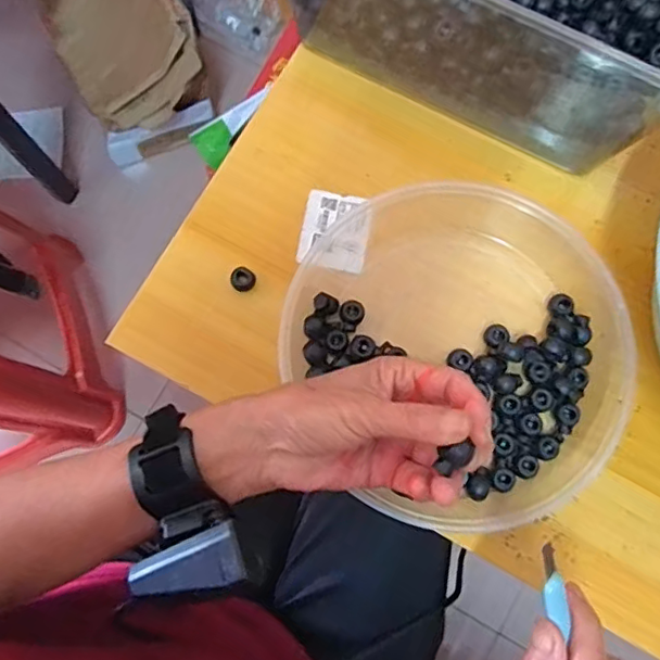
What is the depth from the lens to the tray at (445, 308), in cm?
41.6
